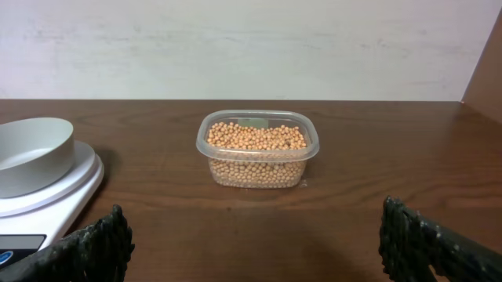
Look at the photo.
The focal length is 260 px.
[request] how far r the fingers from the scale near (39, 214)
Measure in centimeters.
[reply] 30.4 cm
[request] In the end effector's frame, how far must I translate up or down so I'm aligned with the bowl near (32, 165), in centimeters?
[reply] Down: 6.4 cm
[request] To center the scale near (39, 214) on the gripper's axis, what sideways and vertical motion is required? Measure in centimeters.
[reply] Left: 23.5 cm / down: 12.2 cm
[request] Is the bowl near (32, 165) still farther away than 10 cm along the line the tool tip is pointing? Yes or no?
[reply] Yes
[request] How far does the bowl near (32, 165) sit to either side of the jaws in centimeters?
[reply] Left: 23.0 cm
